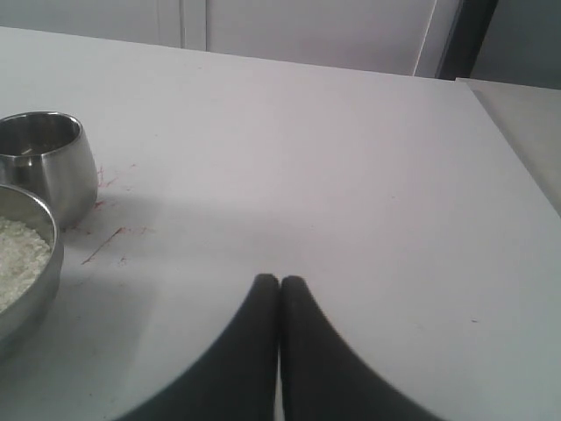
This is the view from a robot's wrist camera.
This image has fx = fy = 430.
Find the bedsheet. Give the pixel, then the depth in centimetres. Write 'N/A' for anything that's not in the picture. N/A
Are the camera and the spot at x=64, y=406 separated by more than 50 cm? no
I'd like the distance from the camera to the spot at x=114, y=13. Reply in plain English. The camera is 93.7 cm from the spot at x=114, y=13.
